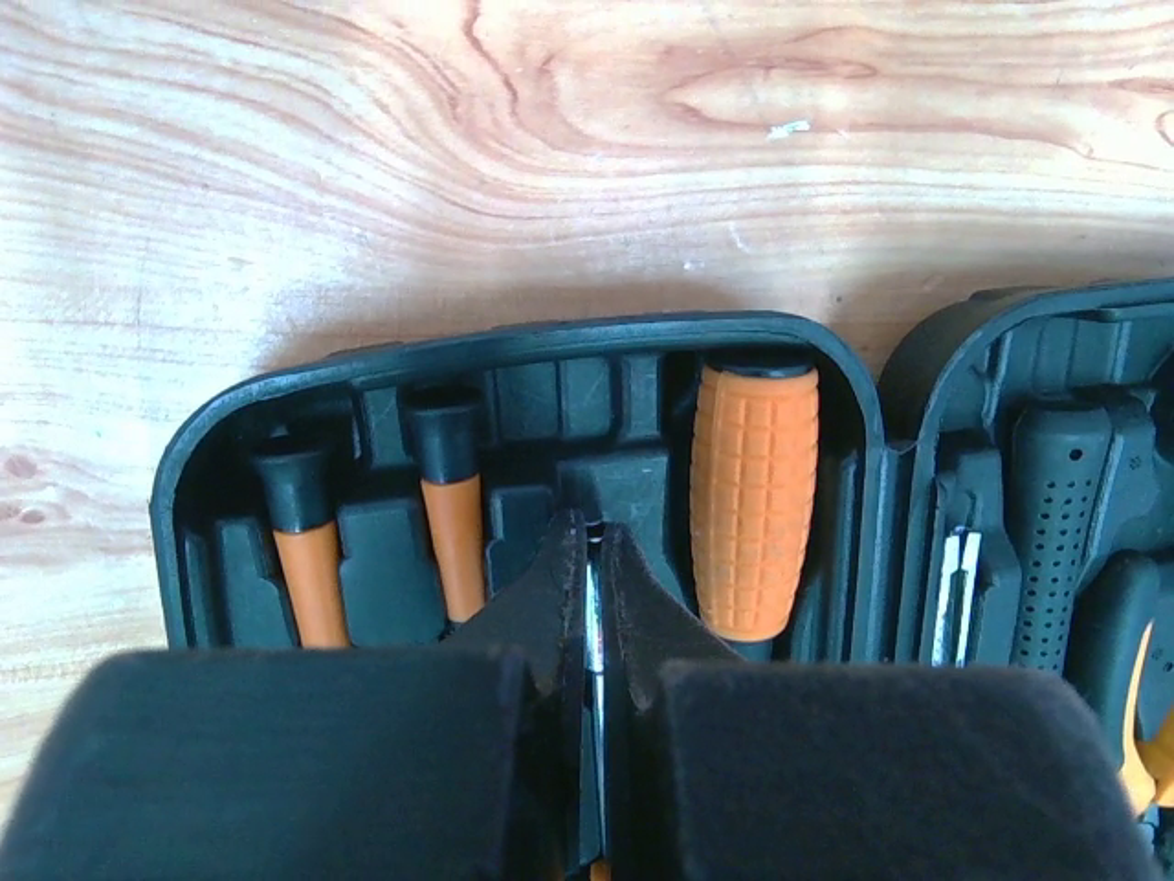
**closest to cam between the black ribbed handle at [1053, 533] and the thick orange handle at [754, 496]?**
thick orange handle

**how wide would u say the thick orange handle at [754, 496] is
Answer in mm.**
25

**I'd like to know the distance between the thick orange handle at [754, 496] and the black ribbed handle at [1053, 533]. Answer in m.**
0.084

